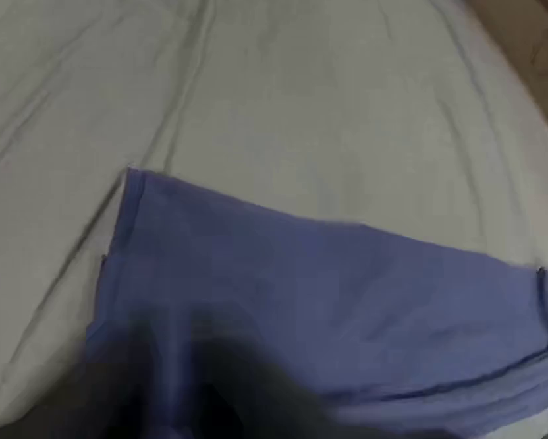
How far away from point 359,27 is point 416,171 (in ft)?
0.835

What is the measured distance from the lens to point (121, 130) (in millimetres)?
247

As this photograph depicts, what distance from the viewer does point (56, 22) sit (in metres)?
0.262

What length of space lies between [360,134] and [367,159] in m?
0.032

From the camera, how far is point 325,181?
0.319 meters

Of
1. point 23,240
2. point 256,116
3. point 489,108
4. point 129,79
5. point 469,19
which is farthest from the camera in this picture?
point 469,19

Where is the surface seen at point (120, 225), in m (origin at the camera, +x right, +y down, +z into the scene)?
(-0.093, 0.005, 0.218)

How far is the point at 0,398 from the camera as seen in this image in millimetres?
143

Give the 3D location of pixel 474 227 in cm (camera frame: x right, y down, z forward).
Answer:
(23.0, 1.7, 40.0)

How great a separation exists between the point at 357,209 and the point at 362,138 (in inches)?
3.51

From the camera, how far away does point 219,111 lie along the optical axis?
30.0 centimetres

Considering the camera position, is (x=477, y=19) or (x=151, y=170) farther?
(x=477, y=19)

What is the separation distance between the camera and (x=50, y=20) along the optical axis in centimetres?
26.0

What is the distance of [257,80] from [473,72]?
1.792 ft

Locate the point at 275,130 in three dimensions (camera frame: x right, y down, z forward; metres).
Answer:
(0.003, -0.076, 0.319)

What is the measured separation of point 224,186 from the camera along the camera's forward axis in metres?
0.269

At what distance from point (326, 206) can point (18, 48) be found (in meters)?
0.290

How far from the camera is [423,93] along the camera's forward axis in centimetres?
48.8

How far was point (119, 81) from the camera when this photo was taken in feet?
0.870

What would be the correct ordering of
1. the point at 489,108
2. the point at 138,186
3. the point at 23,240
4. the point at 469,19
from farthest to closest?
the point at 469,19
the point at 489,108
the point at 138,186
the point at 23,240

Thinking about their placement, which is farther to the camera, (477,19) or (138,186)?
(477,19)

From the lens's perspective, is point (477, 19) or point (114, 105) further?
point (477, 19)

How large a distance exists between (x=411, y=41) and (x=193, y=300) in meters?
0.572
